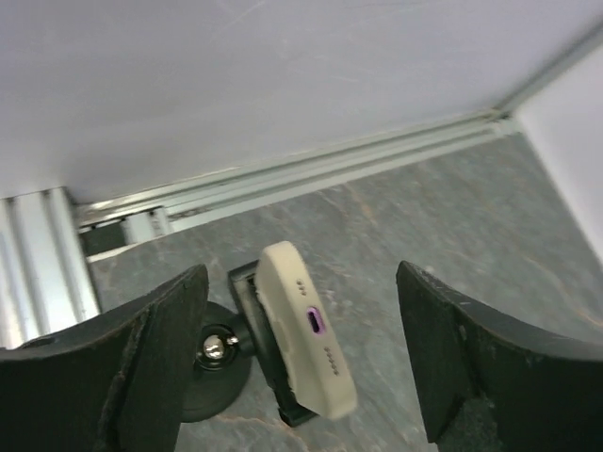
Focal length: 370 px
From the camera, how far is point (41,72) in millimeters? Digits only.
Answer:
241
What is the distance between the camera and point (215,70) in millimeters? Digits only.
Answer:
307
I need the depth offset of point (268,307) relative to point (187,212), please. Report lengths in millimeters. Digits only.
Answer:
-247
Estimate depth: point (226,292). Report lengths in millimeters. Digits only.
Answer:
395
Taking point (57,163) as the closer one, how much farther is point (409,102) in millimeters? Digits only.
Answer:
195
